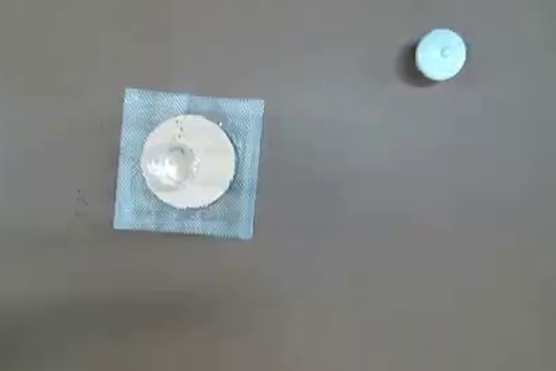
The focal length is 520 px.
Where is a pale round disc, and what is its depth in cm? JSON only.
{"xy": [189, 154], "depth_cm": 45.9}
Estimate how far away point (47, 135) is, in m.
0.587
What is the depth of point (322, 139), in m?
0.580
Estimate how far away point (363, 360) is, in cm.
60.8
